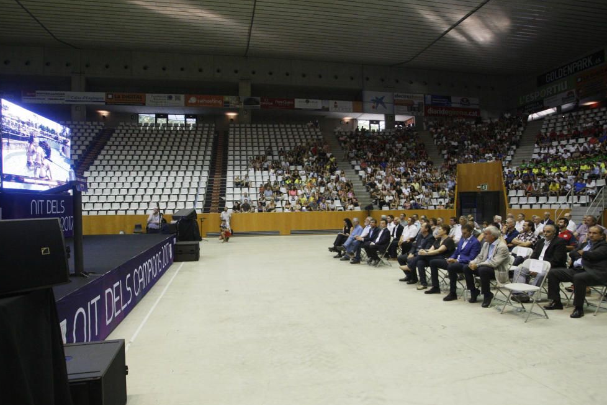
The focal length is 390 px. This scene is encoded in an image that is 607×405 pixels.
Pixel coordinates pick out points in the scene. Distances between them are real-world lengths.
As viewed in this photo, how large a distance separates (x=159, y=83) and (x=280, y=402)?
2658cm

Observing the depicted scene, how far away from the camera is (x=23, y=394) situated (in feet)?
4.98

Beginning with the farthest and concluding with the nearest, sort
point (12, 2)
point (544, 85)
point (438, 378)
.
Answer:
point (544, 85), point (12, 2), point (438, 378)

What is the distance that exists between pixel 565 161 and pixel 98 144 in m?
25.4

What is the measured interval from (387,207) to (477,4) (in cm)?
1001

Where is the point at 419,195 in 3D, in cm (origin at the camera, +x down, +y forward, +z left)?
(-35, 2015, -600)

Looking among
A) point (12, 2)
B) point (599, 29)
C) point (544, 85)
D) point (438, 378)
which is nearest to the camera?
point (438, 378)

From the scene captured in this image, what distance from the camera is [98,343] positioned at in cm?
303

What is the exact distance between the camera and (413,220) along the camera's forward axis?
10.3m

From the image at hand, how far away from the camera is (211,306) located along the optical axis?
6.11 m

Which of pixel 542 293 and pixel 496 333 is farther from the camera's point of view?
pixel 542 293

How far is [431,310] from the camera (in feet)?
19.0

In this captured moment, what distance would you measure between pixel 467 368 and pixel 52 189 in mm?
5395

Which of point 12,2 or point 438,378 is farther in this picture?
point 12,2

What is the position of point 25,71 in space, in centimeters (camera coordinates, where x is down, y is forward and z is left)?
(-770, 2284, 1634)

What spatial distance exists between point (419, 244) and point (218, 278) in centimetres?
437

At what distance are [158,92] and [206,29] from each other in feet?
27.7

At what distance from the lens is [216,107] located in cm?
2505

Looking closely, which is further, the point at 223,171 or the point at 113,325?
the point at 223,171

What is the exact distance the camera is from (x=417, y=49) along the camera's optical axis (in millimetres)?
23795

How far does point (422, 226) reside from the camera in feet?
26.2

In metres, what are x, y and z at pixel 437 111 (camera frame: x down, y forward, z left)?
(-6.57, 28.35, -9.74)

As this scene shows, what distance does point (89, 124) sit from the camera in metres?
24.4
